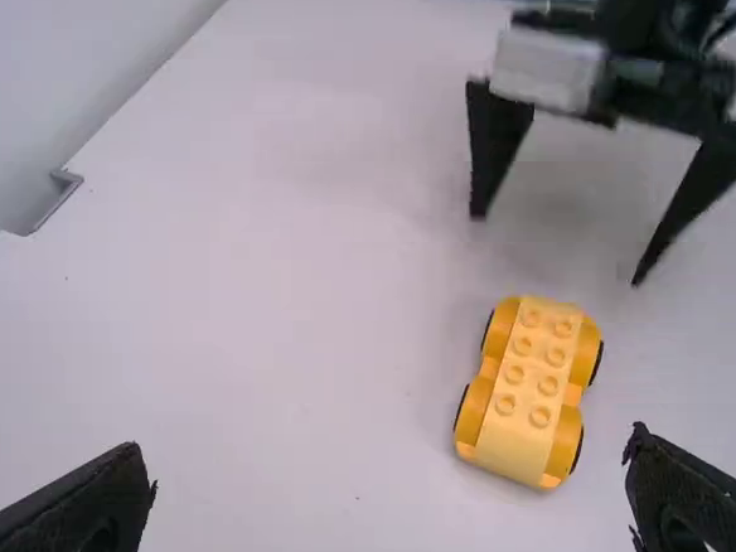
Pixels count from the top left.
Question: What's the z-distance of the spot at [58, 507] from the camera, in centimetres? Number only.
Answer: 7.0

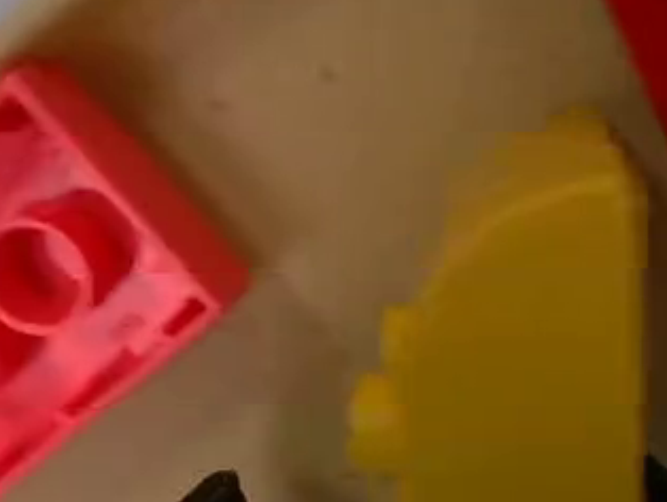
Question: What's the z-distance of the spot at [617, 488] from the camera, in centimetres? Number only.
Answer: 6.6

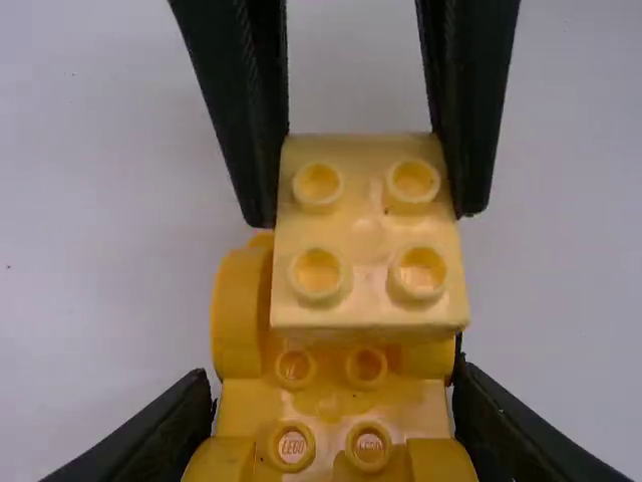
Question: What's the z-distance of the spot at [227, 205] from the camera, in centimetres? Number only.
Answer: 14.8

